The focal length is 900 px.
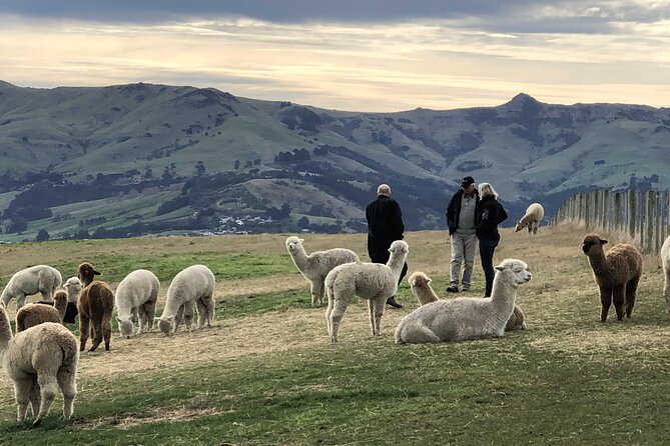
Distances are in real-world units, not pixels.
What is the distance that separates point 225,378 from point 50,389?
8.28ft

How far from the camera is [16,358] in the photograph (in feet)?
35.5

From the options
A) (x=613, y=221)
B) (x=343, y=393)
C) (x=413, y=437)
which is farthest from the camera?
(x=613, y=221)

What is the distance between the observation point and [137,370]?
14070mm

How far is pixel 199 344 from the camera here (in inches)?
648

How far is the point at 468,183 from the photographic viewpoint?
1884cm

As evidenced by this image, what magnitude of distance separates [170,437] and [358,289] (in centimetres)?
559

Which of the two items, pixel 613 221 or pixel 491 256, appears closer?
pixel 491 256

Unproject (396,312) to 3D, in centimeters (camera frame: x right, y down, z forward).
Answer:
(119, 175, 1764)

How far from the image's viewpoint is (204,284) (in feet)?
63.4

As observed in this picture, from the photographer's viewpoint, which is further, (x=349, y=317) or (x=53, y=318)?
(x=349, y=317)

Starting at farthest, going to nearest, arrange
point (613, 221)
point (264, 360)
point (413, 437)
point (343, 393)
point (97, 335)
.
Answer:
1. point (613, 221)
2. point (97, 335)
3. point (264, 360)
4. point (343, 393)
5. point (413, 437)

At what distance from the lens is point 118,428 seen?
10.1 metres

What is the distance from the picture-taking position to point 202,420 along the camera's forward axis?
10.1m

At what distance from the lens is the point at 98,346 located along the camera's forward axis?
56.1ft

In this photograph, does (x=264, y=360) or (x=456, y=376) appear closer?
(x=456, y=376)

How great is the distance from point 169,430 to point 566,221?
36.2 metres

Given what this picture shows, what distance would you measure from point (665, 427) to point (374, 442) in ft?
8.79

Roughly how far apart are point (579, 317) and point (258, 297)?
10.7 m

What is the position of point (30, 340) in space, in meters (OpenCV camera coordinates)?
(-3.62, 1.40, 10.73)

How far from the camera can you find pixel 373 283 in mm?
14516

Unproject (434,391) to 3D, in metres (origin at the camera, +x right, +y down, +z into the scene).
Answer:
(1.12, 1.90, 10.18)

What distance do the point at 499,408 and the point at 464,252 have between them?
10.4 metres
